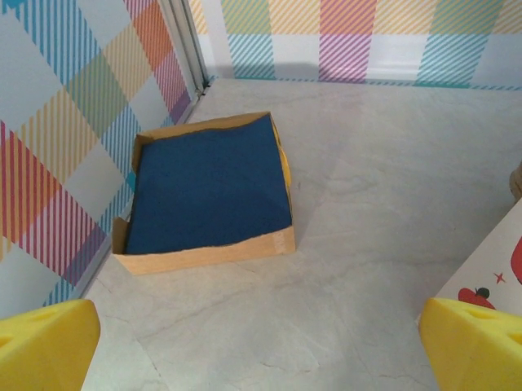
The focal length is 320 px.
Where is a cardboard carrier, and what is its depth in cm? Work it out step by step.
Location: (210, 203)
Edge pixels: (133, 202), (290, 180)
Apparent size = sqrt((290 - 133)**2 + (202 - 180)**2) = 159 px
Actual size ~ 20.7 cm
Distance = focal length * actual size / apparent size = 320 * 20.7 / 159 = 41.7 cm
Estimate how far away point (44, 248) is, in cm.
39.2
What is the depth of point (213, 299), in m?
0.365
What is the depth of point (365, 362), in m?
0.305
